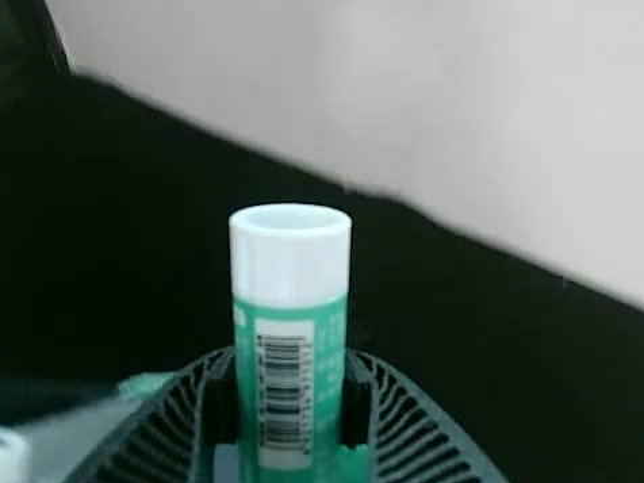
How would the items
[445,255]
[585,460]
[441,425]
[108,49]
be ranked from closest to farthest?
[441,425] < [585,460] < [445,255] < [108,49]

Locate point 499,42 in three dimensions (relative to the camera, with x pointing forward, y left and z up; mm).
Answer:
(353, -101, 113)

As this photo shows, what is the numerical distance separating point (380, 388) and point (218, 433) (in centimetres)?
3.3

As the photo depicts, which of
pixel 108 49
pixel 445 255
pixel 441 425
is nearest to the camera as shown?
pixel 441 425

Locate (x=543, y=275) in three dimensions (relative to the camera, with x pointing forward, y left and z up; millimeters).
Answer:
(429, -157, -24)

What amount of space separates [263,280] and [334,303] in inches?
0.58

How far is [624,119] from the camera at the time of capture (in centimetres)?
33.7

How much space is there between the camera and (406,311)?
16.47 inches

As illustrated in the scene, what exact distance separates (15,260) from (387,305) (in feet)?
0.94

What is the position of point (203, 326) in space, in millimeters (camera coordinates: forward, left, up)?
(419, 82, -59)

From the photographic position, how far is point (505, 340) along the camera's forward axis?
396mm

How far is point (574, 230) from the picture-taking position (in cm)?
40.4

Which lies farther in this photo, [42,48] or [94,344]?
[42,48]

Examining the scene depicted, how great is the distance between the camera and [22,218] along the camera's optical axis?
508 mm

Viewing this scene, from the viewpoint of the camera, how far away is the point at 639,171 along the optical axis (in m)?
0.35

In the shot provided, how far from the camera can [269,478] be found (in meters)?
0.12

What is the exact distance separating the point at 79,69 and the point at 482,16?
0.47m

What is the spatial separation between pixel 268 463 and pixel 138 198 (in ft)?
1.41

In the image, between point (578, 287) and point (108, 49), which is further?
point (108, 49)

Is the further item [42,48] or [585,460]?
[42,48]

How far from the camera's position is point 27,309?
0.44 metres

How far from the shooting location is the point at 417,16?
0.38 m

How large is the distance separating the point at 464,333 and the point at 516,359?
0.119ft
